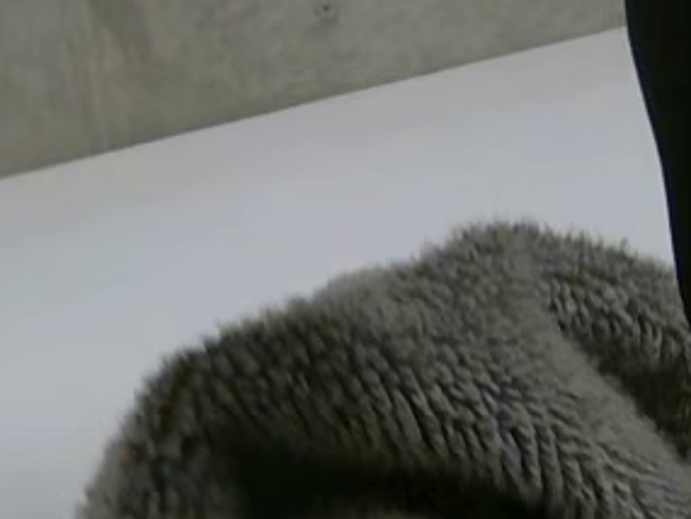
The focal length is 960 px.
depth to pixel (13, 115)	0.711 m
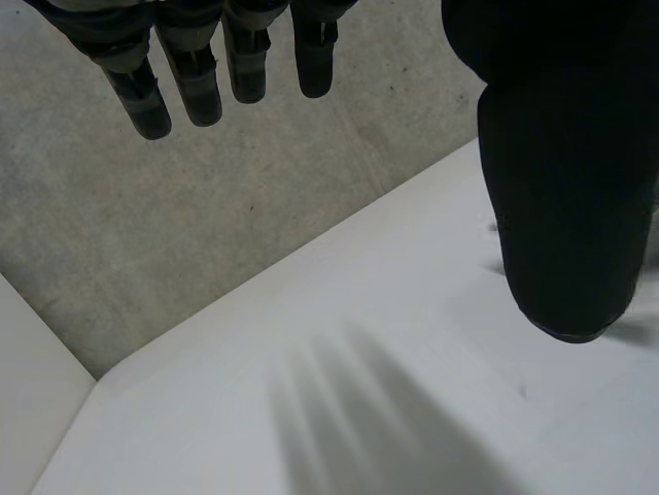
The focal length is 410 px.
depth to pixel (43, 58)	0.558 m
